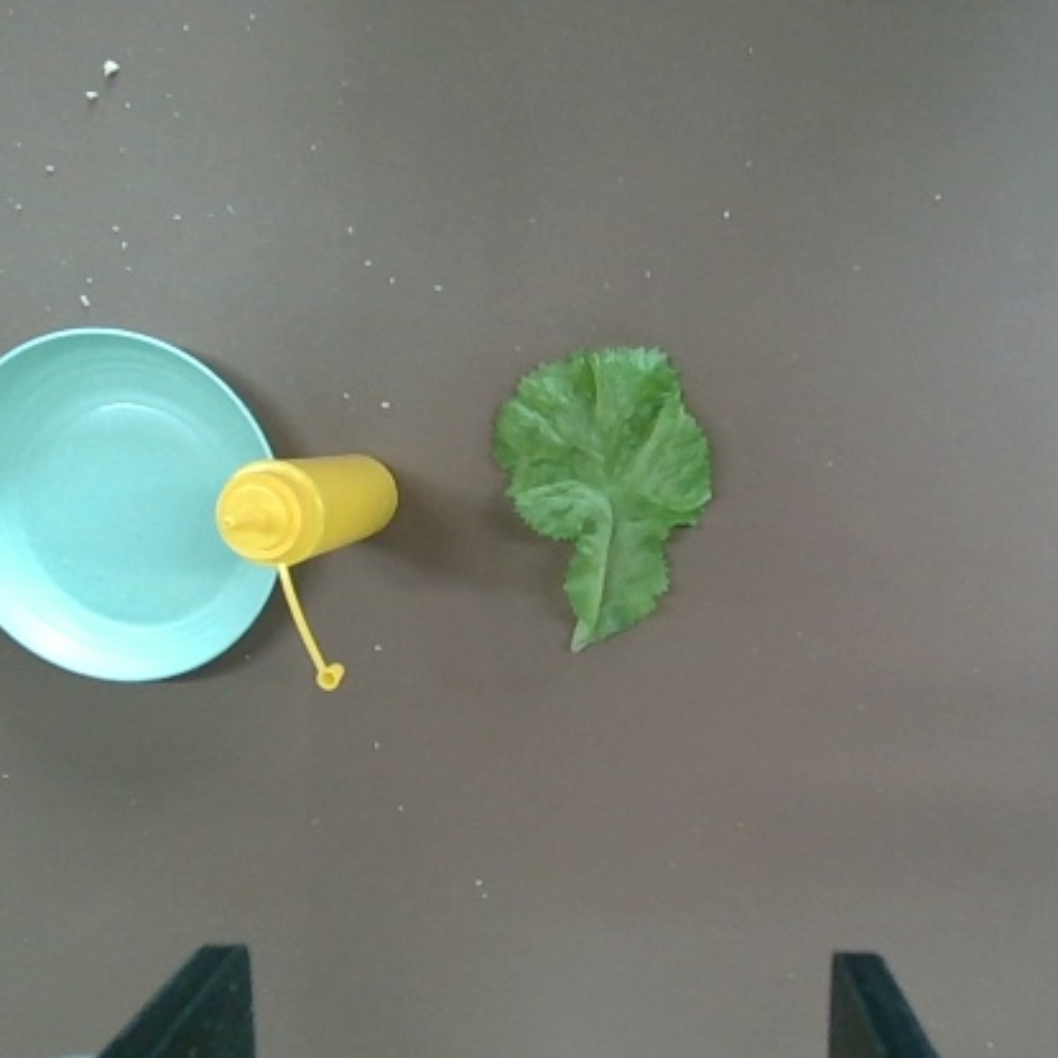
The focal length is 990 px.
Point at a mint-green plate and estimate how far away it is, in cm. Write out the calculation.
Pixel: (90, 452)
Opposite edges: (98, 329), (113, 680)
Size in pixels = √((113 − 98)² + (680 − 329)²) = 351 px
True size ≈ 19.8 cm
Depth = focal length × true size ÷ size in pixels = 990 × 19.8 ÷ 351 = 55.8 cm
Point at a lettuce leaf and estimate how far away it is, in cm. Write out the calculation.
Pixel: (600, 447)
Opposite edges: (562, 360), (660, 596)
Size in pixels = √((660 − 562)² + (596 − 360)²) = 256 px
True size ≈ 14.3 cm
Depth = focal length × true size ÷ size in pixels = 990 × 14.3 ÷ 256 = 55.3 cm
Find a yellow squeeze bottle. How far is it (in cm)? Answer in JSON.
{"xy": [289, 511], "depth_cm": 41.8}
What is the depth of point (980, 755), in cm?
58.6
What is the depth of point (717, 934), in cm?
61.6
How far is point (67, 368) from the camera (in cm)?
54.7
